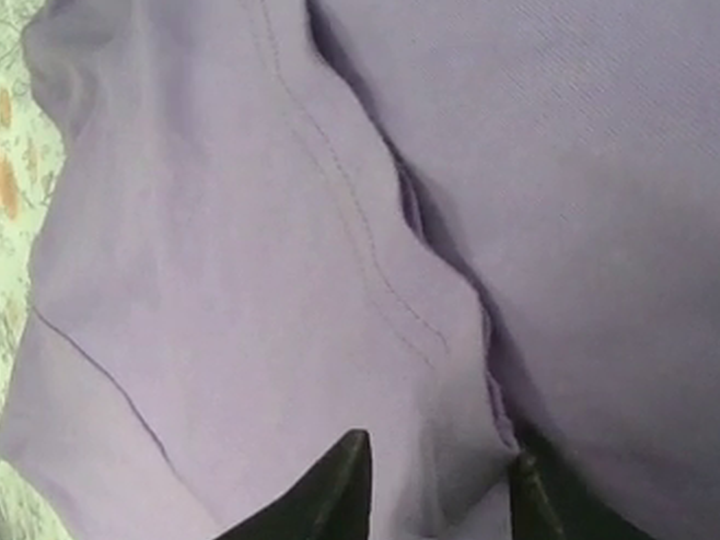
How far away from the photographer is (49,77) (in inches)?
12.49

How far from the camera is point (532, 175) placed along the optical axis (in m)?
0.141

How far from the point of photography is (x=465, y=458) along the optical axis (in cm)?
15.4

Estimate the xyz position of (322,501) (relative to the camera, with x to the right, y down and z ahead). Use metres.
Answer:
(-0.005, 0.029, 0.106)

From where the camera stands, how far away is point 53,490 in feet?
1.215

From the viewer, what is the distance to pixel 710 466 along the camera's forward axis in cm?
11.7

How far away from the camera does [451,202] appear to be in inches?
6.26

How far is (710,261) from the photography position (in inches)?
4.52

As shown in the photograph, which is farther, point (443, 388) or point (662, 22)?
point (443, 388)

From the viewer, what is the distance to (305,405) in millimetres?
204

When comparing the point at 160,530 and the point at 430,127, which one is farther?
the point at 160,530

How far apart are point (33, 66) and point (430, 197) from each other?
211mm

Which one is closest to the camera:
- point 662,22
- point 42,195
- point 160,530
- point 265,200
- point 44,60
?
point 662,22

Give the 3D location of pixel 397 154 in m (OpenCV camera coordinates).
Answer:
(0.008, -0.023, 0.171)

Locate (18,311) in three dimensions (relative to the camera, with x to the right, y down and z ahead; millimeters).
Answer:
(-170, 22, 449)

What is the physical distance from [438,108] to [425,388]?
5.3 cm

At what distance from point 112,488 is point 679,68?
0.265 meters

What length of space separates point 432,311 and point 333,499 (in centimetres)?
6.0

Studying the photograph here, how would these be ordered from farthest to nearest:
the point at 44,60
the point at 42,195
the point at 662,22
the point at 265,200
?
the point at 42,195 > the point at 44,60 > the point at 265,200 > the point at 662,22

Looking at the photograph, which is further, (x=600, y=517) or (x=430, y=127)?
(x=430, y=127)

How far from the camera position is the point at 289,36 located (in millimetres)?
194

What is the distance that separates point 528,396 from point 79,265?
20.3cm

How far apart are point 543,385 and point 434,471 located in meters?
0.032
